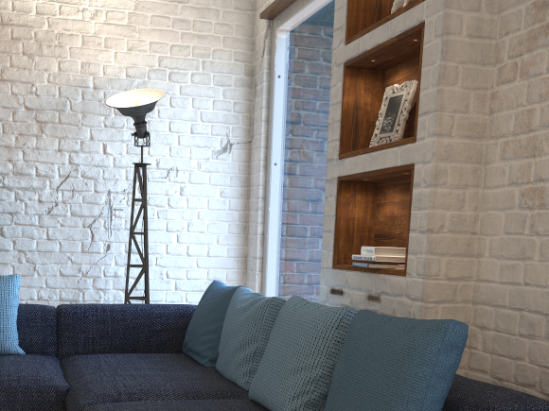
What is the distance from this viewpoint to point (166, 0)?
5305mm

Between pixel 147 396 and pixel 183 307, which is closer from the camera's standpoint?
pixel 147 396

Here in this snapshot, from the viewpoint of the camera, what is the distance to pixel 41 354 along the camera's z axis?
4.02 metres

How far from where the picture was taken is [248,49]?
5450mm

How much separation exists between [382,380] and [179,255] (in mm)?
3410

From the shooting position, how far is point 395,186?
3384 millimetres

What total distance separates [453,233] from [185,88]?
2919 millimetres

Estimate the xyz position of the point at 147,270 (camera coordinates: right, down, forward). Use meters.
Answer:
(-0.73, 0.37, 4.78)

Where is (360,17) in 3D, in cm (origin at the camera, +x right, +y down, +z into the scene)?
(33, -72, 354)

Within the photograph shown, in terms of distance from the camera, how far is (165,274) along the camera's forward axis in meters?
5.24

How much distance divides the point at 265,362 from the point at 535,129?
43.3 inches

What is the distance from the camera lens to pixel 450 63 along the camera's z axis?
9.02 ft

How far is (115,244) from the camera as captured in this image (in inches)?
203

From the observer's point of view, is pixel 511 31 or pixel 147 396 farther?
pixel 147 396

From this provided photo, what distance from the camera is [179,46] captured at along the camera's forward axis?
209 inches

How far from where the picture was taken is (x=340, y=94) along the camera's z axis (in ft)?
11.6

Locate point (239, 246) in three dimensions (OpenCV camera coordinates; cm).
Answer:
(-22, 26, 539)

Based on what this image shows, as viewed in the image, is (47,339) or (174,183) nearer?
(47,339)

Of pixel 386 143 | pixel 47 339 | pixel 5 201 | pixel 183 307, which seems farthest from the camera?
pixel 5 201

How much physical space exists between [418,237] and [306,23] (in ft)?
7.71

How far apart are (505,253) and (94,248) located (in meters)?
3.10

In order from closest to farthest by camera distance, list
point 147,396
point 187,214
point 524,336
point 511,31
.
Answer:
point 524,336 < point 511,31 < point 147,396 < point 187,214

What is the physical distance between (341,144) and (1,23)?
2.49 m
